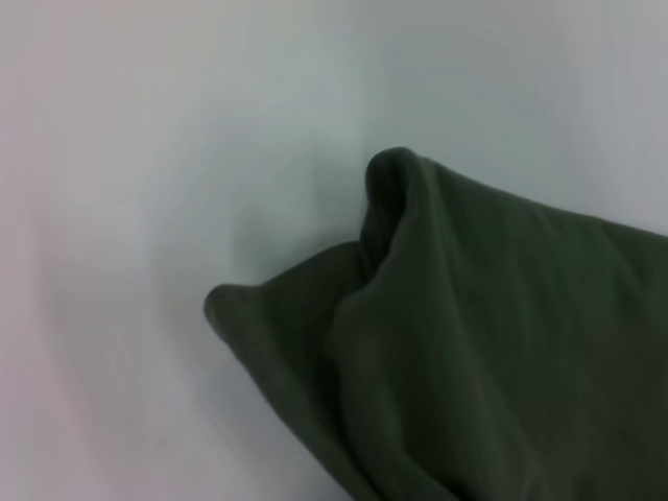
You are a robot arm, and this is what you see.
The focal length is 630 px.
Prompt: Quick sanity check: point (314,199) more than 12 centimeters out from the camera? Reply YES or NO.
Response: YES

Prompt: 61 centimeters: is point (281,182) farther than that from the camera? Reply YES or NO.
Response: NO

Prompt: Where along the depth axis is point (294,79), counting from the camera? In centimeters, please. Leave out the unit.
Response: 27.2

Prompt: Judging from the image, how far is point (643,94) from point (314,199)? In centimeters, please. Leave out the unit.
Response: 20.4

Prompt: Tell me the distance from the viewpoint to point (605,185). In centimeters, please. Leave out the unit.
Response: 32.1

